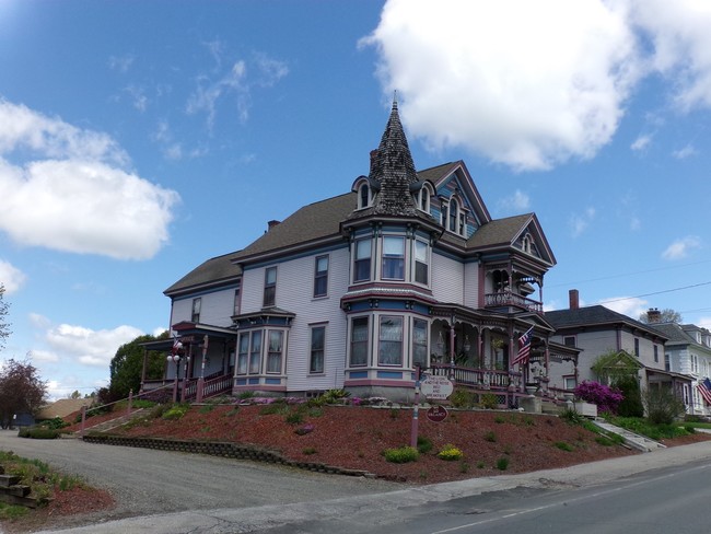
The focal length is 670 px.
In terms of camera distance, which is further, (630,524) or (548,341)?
(548,341)

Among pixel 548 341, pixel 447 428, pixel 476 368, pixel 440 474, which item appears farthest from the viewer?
pixel 548 341

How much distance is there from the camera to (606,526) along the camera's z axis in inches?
434

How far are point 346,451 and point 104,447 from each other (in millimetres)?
11104

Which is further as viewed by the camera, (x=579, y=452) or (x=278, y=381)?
(x=278, y=381)

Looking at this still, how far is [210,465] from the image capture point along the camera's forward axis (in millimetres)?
20484

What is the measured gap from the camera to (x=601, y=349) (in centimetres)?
4841

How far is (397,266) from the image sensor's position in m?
27.9

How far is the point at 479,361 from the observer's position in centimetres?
2911

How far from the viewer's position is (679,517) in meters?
11.9

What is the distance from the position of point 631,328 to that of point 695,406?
16223 millimetres

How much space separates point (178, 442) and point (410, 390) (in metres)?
9.11

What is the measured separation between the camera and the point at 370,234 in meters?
28.5

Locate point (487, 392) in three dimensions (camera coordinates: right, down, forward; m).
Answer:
(5.42, 5.15, 27.69)

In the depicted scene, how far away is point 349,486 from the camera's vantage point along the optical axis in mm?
17141

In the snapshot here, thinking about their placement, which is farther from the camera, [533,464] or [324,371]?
[324,371]

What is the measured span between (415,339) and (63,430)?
1768 centimetres

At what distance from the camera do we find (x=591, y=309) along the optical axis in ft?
168

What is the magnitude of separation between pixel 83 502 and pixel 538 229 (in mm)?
26346

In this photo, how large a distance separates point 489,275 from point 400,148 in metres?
7.55

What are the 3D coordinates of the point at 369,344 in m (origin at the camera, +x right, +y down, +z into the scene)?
(0.55, 3.08, 26.92)

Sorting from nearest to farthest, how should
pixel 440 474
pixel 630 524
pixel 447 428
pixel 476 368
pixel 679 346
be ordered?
pixel 630 524
pixel 440 474
pixel 447 428
pixel 476 368
pixel 679 346

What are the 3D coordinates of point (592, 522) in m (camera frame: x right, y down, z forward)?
(4.04, 4.36, 11.49)
